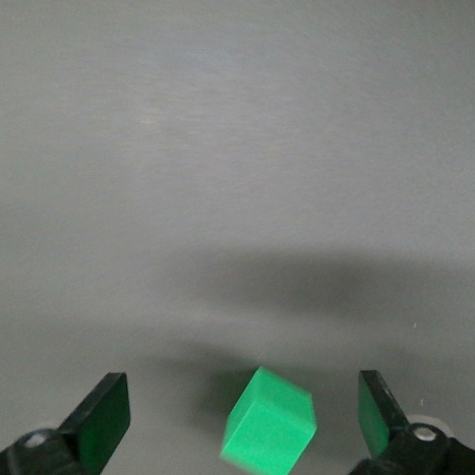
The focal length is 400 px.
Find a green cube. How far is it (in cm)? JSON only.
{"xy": [269, 425], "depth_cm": 19.0}
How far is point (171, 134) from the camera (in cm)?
20.8
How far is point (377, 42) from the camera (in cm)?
20.0
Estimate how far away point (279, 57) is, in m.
0.202
